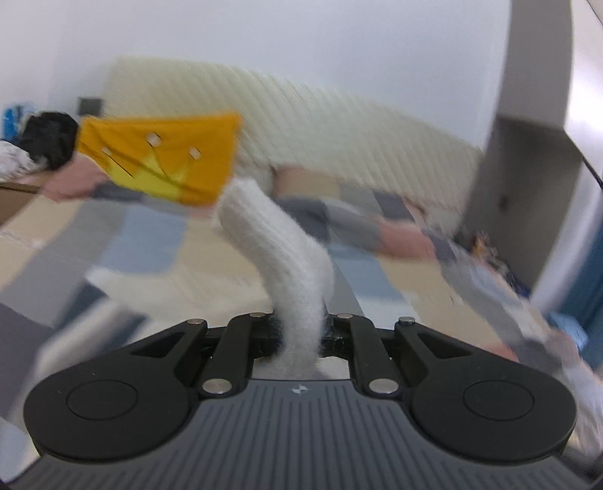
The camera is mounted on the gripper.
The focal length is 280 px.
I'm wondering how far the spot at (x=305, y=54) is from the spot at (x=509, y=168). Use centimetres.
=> Approx. 127.7 centimetres.
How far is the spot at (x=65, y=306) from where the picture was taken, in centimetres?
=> Approx. 31.9 centimetres.
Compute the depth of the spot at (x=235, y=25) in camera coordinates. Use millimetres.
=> Approx. 911 millimetres.
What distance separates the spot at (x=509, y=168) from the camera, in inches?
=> Approx. 50.9 inches.
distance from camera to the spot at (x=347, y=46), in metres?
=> Approx. 1.012 metres.
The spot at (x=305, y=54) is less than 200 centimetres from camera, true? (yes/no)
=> Yes.
